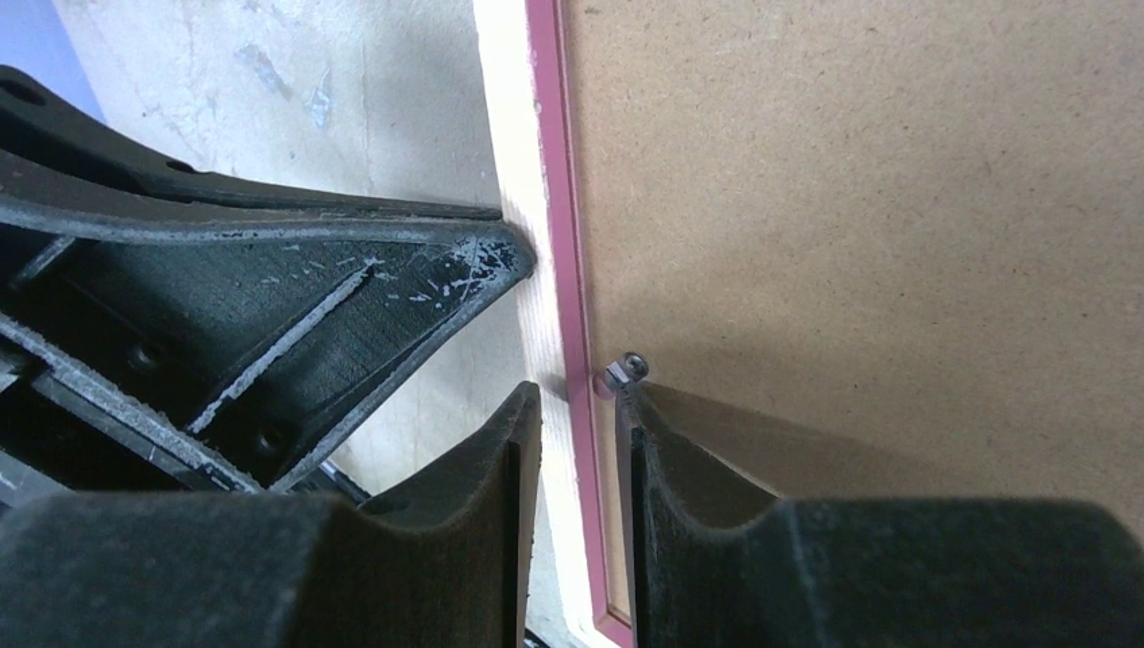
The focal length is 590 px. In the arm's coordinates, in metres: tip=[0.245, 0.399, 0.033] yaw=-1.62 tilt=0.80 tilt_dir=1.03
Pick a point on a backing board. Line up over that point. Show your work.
Backing board: at (878, 203)
Going straight down, the gripper lands at: (587, 386)
Gap right in the image ~ 0.056 m
Gap up in the image ~ 0.061 m
Image right, in the arm's axes = (cos(yaw), sin(yaw)) = (cos(-1.62), sin(-1.62)) = (-0.049, -0.999)
Image up, in the arm's axes = (-sin(yaw), cos(yaw)) = (0.999, -0.049)
Move = gap right * image right + gap up * image up = 0.056 * (-0.049, -0.999) + 0.061 * (0.999, -0.049) = (0.058, -0.059) m
Target = tip + move = (0.245, 0.399) + (0.058, -0.059) = (0.303, 0.340) m
Distance to move = sqrt(0.058**2 + (-0.059)**2) = 0.083 m
Already lined up (within 0.02 m)? 0.083 >= 0.02, so no
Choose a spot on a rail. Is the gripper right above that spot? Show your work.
Rail: at (547, 135)
Going straight down, the gripper lands at: (587, 386)
Gap right in the image ~ -0.012 m
Gap up in the image ~ 0.061 m
Image right, in the arm's axes = (cos(yaw), sin(yaw)) = (cos(-1.62), sin(-1.62)) = (-0.049, -0.999)
Image up, in the arm's axes = (-sin(yaw), cos(yaw)) = (0.999, -0.049)
Move = gap right * image right + gap up * image up = -0.012 * (-0.049, -0.999) + 0.061 * (0.999, -0.049) = (0.062, 0.009) m
Target = tip + move = (0.245, 0.399) + (0.062, 0.009) = (0.307, 0.408) m
Distance to move = sqrt(0.062**2 + 0.009**2) = 0.063 m
Lined up (within 0.02 m)? 0.063 >= 0.02, so no
